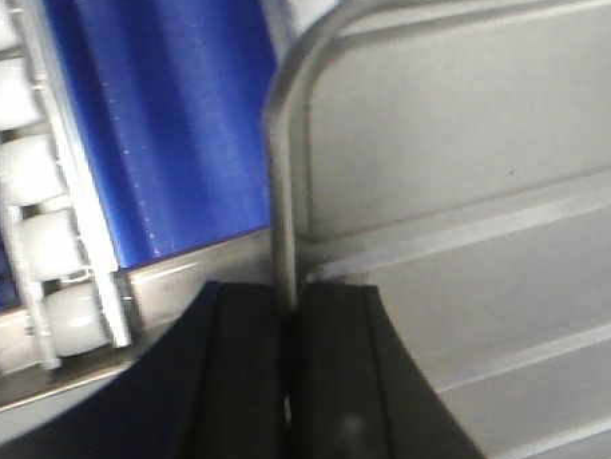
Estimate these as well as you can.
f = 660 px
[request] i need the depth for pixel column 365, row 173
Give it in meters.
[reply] 0.135 m.
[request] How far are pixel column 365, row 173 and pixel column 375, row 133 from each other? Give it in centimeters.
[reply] 0.9 cm.
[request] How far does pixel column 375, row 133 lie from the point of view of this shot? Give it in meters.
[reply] 0.131 m.
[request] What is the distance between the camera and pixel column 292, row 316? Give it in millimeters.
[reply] 115 mm.
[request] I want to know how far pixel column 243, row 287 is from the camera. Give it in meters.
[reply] 0.119 m.
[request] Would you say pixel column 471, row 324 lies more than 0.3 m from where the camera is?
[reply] Nope.
